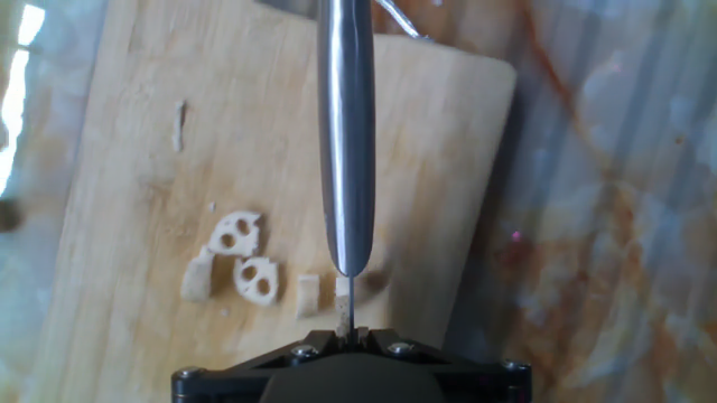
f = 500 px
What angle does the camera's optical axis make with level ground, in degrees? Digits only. 83
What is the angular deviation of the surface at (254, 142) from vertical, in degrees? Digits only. 89
